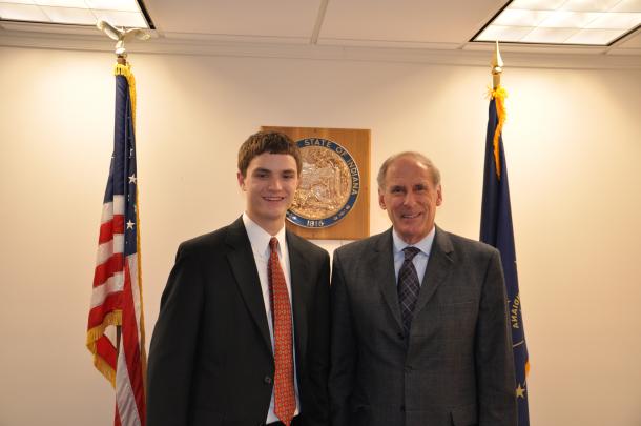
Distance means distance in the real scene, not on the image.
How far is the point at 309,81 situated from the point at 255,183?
5.78 ft

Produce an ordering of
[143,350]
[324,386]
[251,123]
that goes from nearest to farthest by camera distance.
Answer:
[324,386] < [143,350] < [251,123]

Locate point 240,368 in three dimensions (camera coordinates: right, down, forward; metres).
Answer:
(-0.27, 0.51, 1.60)

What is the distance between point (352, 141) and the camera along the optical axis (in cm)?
328

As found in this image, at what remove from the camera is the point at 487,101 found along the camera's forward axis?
11.3 feet

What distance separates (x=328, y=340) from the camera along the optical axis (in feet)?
6.03

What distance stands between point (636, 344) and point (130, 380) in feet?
11.0

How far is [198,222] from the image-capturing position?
3.21 metres

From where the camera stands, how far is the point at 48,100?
3.15 metres

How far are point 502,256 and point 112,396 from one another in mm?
2604

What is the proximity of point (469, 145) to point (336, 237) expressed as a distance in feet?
3.72

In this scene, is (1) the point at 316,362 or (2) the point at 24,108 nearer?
(1) the point at 316,362

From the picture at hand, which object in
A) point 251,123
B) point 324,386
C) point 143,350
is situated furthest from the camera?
point 251,123

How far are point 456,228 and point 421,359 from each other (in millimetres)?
1851

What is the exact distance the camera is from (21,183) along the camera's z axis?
3.12 m

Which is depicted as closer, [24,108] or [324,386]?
[324,386]

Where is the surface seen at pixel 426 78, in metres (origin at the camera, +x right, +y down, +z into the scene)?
(0.73, -0.93, 3.37)

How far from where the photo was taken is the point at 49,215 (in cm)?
312

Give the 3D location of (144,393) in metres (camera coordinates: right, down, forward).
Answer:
(-0.95, 0.97, 2.62)

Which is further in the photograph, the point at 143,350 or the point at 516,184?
the point at 516,184

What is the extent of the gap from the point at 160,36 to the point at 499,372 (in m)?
2.80

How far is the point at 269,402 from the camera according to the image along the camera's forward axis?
1.60 m

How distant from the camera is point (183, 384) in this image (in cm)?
160
